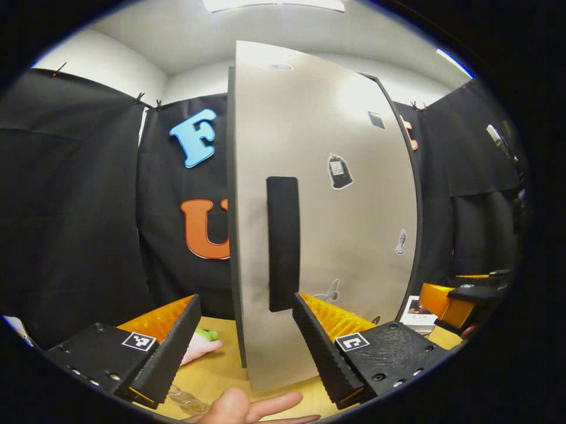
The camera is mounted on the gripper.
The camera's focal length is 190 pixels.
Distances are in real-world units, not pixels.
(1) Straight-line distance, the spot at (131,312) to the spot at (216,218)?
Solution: 68.0 cm
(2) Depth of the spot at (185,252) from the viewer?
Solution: 69.5 cm
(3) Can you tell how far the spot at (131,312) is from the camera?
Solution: 52.7 cm
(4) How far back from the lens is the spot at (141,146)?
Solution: 71.7 cm
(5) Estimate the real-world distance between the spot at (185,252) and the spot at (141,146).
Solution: 68.4 cm
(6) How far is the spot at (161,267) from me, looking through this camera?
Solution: 68.3 cm
